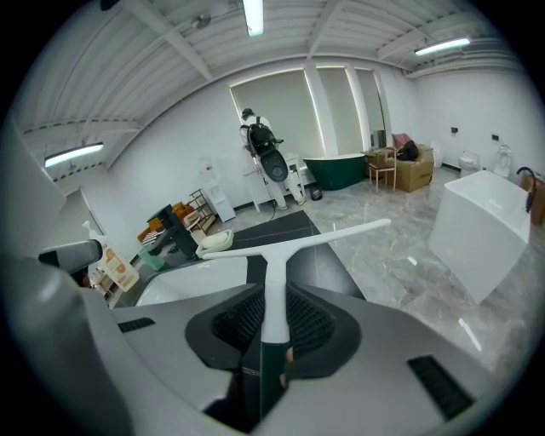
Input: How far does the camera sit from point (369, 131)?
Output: About 2.55m.
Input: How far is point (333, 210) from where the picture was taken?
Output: About 1.95m.
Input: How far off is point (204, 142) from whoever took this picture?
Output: About 2.47m.
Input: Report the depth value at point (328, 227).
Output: About 1.66m.
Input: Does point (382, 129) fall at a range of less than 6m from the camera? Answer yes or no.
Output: Yes.
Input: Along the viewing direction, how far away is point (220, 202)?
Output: About 2.74m.
